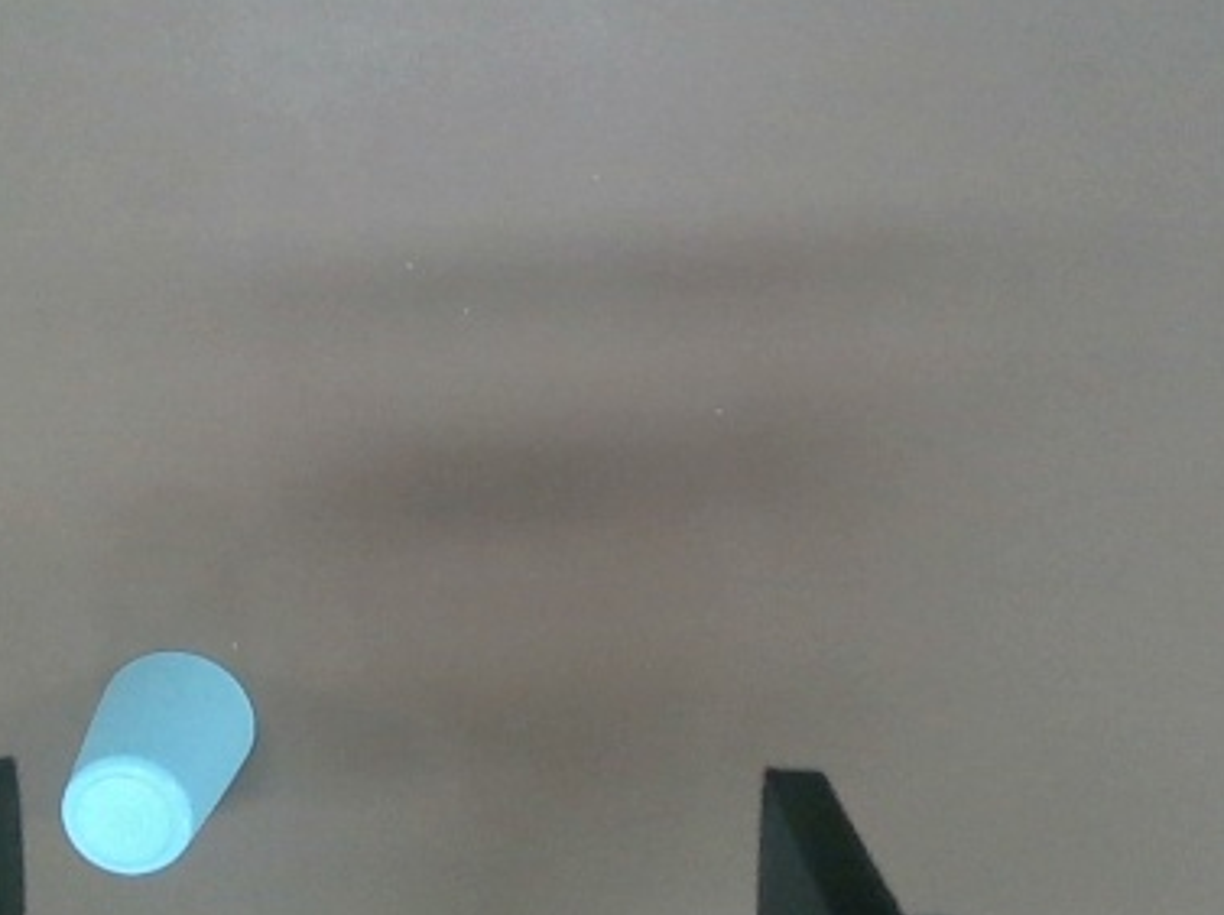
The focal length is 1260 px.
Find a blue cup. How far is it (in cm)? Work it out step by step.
Position in the image: (157, 767)
Edge pixels: (105, 867), (208, 661)
Apparent size = sqrt((208 - 105)^2 + (867 - 661)^2) = 230 px
Real size: about 10.0 cm
Depth = focal length * real size / apparent size = 1260 * 10.0 / 230 = 54.8 cm
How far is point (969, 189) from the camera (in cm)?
54.5
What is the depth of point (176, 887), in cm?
63.0
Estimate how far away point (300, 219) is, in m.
0.555
